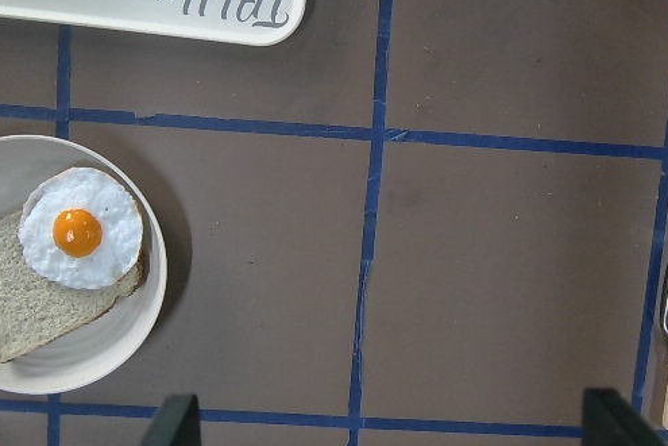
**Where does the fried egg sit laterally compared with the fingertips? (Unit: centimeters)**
left 20 cm

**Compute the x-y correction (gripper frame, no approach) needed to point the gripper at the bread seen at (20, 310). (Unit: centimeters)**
left 25 cm and down 7 cm

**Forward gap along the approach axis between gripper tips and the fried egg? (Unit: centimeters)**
approximately 29 cm

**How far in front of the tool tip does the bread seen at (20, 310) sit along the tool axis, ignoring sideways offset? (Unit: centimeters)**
approximately 30 cm

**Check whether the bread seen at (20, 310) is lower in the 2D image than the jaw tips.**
no

